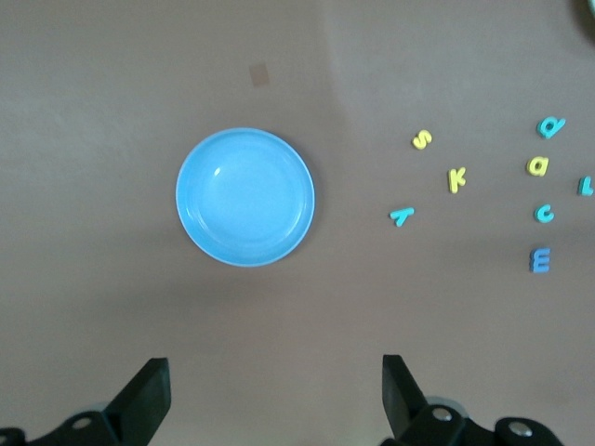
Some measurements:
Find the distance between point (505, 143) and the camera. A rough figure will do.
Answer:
Point (505, 143) is at a depth of 20 in.
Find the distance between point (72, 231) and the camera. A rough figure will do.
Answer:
Point (72, 231) is at a depth of 22 in.
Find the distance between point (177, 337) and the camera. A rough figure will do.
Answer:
Point (177, 337) is at a depth of 23 in.
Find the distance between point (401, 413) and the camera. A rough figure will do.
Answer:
Point (401, 413) is at a depth of 5 in.
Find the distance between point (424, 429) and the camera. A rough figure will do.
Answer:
Point (424, 429) is at a depth of 4 in.
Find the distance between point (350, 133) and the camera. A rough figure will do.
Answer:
Point (350, 133) is at a depth of 20 in.
